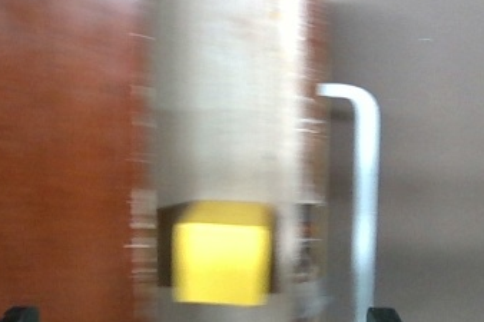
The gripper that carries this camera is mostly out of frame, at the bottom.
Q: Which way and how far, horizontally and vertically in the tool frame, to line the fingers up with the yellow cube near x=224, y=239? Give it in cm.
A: You'd move 0.1 centimeters to the right and 2.4 centimeters down.
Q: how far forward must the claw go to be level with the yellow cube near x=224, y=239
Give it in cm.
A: Close to 15.0 centimeters.
